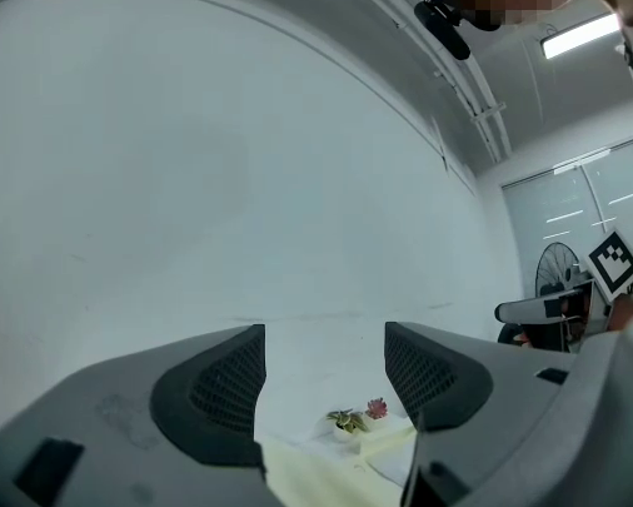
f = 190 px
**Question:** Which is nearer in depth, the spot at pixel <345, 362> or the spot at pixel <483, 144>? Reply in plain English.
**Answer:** That's the spot at pixel <345, 362>.

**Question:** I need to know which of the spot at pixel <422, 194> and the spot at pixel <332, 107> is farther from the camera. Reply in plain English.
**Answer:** The farther one is the spot at pixel <422, 194>.

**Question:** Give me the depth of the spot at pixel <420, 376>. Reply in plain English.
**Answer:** 6.5 cm from the camera.

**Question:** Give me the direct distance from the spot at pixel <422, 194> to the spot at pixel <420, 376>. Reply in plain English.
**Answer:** 96.7 cm or so.

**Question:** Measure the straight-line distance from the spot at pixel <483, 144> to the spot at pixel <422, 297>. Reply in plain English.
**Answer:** Approximately 296.9 cm.

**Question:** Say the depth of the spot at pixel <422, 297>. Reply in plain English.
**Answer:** About 67.6 cm.

